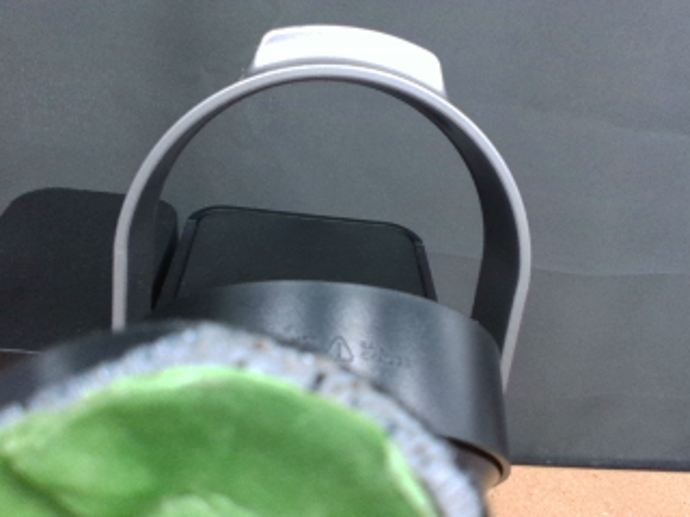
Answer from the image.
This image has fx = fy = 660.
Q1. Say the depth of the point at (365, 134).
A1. approximately 48 cm

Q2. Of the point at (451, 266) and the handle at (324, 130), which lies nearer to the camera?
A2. the handle at (324, 130)

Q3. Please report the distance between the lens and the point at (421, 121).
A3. approximately 49 cm

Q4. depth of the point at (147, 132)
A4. approximately 46 cm

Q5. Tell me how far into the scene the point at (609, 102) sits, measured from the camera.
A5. approximately 50 cm

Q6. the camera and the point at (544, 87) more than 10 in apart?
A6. yes

